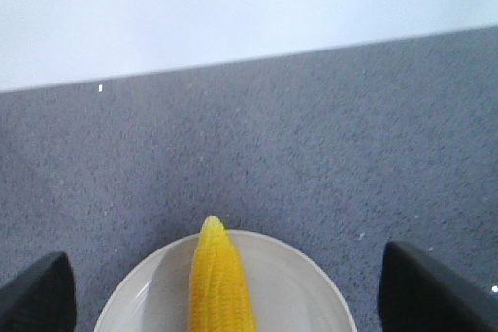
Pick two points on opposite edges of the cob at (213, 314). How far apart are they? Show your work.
Real size ≈ 4.5 cm
Opposite edges: (190, 316), (253, 313)
Apparent size = sqrt((253 - 190)^2 + (316 - 313)^2) = 63 px
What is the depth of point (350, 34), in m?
0.591
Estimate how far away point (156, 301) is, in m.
0.385
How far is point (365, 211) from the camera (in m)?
0.436
